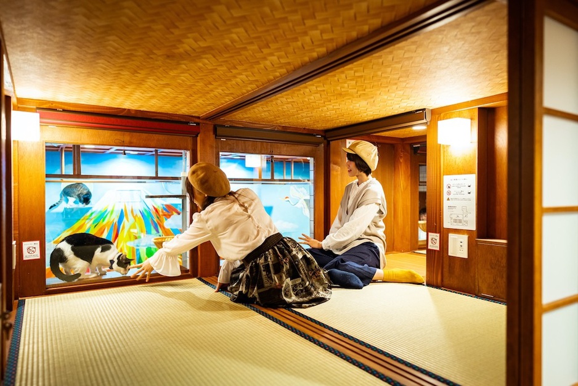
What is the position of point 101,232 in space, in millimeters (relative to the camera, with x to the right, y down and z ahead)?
(-1723, 366, 3482)

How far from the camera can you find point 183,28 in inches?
72.8

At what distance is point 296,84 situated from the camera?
2643 millimetres

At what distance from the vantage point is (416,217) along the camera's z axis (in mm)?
5602

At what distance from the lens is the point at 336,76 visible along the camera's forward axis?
264 centimetres

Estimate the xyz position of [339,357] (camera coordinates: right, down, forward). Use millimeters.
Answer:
(265, 857, 1973)

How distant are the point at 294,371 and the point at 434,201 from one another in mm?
2340

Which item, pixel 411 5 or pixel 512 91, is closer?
pixel 512 91

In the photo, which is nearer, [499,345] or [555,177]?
[555,177]

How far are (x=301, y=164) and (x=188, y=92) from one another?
201 centimetres

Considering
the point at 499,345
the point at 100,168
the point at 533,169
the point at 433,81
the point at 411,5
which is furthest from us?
the point at 100,168

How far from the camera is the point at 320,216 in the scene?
15.7 feet

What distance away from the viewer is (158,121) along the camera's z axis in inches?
146

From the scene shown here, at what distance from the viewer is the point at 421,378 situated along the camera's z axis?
173 cm

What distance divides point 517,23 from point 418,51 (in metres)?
0.85

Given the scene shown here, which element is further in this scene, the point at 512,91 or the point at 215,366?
the point at 215,366

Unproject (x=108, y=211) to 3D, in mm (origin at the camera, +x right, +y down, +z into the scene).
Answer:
(-1671, 168, 3492)

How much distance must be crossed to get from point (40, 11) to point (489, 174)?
337 cm

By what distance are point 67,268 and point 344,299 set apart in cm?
245

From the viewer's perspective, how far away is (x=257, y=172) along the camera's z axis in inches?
172

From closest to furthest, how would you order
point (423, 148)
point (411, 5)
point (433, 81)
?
point (411, 5)
point (433, 81)
point (423, 148)

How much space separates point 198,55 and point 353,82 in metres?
1.15

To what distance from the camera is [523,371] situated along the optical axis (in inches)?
51.7
